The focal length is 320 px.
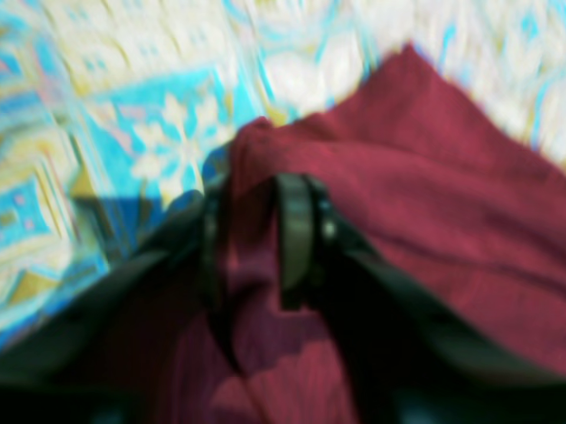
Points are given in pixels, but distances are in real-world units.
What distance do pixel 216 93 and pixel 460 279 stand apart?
174 millimetres

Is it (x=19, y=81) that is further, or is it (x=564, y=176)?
(x=564, y=176)

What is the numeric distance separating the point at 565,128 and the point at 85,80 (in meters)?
0.31

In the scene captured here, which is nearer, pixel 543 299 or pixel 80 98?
pixel 80 98

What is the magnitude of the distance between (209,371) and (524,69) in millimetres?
286

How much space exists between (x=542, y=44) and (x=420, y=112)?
0.440 ft

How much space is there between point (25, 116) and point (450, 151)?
0.762 feet

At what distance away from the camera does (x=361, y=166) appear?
176mm

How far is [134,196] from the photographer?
158 mm

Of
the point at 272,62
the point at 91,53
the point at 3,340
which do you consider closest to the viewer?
the point at 3,340

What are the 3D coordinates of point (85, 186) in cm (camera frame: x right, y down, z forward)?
(-9.8, -1.3, 15.3)

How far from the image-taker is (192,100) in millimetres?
171

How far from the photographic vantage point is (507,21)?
24.0 cm

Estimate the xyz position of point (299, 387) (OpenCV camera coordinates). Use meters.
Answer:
(0.008, 0.087, 0.158)

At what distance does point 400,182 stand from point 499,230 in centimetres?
7.0

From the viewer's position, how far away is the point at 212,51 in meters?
0.18

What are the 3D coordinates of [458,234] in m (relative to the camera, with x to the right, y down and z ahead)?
(0.101, 0.013, 0.190)

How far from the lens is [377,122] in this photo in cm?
19.0

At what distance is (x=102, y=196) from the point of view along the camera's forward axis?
6.07 inches

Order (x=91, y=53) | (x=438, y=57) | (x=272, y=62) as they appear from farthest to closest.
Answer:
(x=438, y=57), (x=272, y=62), (x=91, y=53)

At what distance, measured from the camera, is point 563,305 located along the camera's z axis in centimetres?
20.3

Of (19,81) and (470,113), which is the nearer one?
(19,81)

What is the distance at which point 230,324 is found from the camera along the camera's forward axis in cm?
15.2
